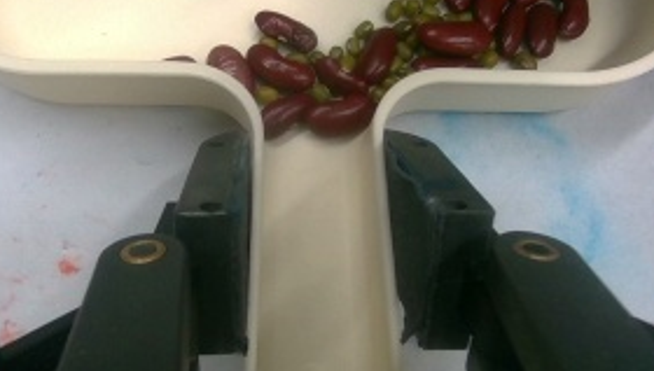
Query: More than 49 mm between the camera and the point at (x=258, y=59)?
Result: yep
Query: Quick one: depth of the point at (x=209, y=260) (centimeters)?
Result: 6.9 cm
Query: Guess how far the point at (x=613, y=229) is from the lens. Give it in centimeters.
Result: 12.2 cm
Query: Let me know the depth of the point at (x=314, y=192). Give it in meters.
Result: 0.105 m
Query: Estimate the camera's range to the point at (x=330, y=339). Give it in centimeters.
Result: 9.7 cm
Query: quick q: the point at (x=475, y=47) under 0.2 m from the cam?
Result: yep
